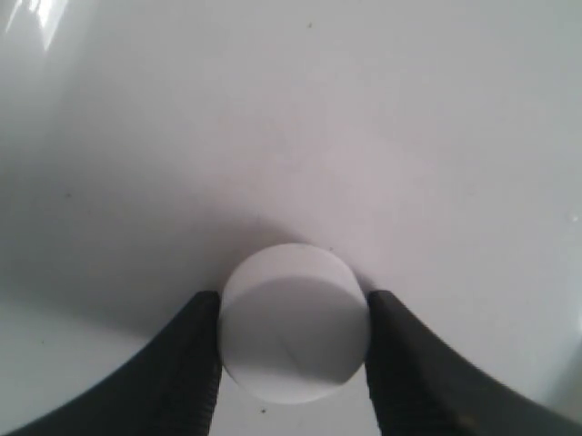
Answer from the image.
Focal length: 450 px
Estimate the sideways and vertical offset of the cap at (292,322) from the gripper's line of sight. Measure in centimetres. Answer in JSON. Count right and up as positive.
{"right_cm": -0.1, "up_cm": 1.3}
